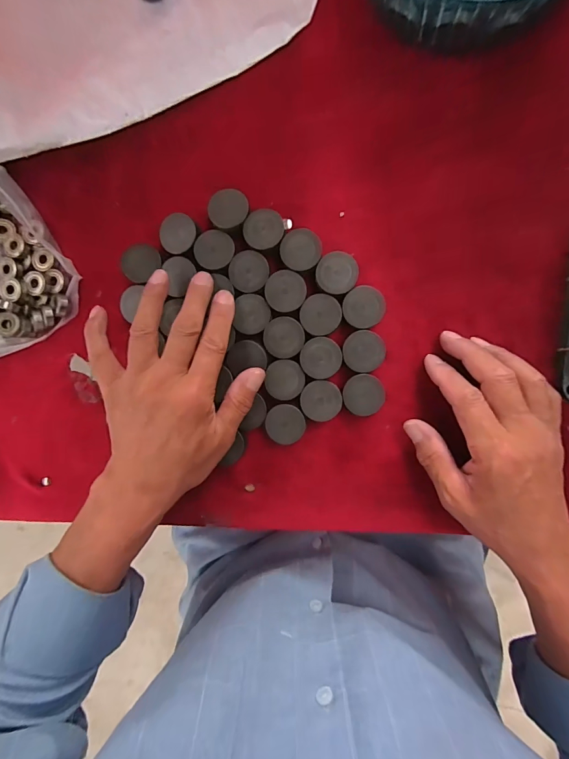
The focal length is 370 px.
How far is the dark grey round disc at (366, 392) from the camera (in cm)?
29.5
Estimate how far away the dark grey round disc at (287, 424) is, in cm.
30.0
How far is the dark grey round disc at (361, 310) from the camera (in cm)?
29.3
